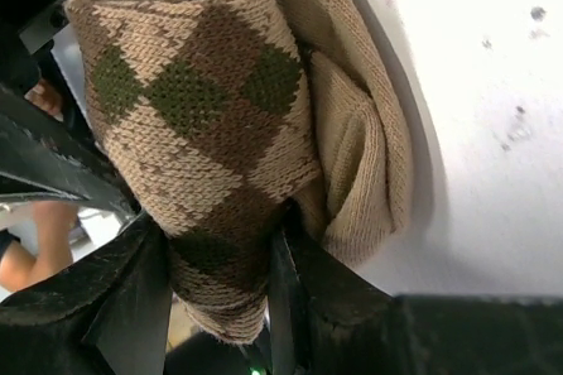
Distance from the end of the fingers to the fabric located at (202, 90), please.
2.5 inches.
